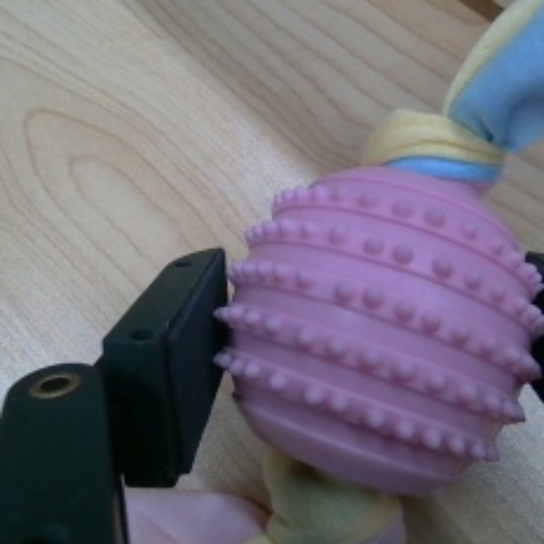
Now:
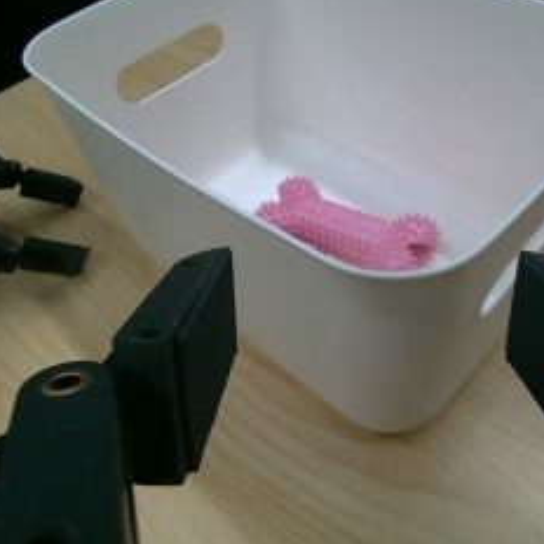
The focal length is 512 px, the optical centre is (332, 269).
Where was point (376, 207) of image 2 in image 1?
out of view
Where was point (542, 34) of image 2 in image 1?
out of view
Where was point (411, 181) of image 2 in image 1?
out of view
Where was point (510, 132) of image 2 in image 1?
out of view
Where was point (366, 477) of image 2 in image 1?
out of view
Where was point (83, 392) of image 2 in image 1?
on the gripper
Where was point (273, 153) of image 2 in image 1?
out of view
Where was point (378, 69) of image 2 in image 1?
out of view
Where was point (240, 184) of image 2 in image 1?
out of view
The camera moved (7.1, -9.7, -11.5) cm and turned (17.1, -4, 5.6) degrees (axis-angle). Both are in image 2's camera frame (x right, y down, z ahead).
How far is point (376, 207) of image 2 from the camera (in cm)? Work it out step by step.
In image 1: out of view, so can't triangulate
Depth ≈ 36.0 cm
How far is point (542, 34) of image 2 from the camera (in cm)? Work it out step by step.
In image 1: out of view, so can't triangulate
Depth ≈ 24.8 cm
